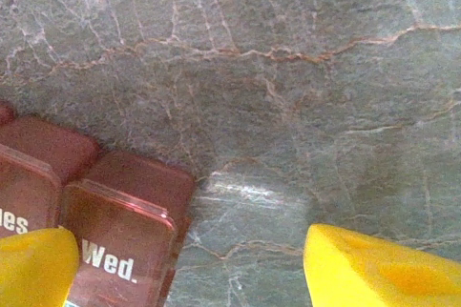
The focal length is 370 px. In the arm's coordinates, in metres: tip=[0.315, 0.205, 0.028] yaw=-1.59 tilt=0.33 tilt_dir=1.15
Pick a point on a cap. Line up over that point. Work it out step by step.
Cap: at (16, 169)
Where the gripper would land: (186, 241)
Gap right in the picture: about -0.038 m
Gap up in the picture: about 0.020 m
Picture right, in the arm's axes = (cos(yaw), sin(yaw)) = (cos(-1.59), sin(-1.59)) = (-0.019, -1.000)
Picture up, in the arm's axes = (-sin(yaw), cos(yaw)) = (1.000, -0.019)
Move = gap right * picture right + gap up * picture up = -0.038 * (-0.019, -1.000) + 0.020 * (1.000, -0.019) = (0.021, 0.038) m
New position = tip + move = (0.315, 0.205) + (0.021, 0.038) = (0.336, 0.243) m
Length of the move = sqrt(0.021^2 + 0.038^2) = 0.043 m
Lined up before moving (within 0.02 m)? 0.043 >= 0.02, so no
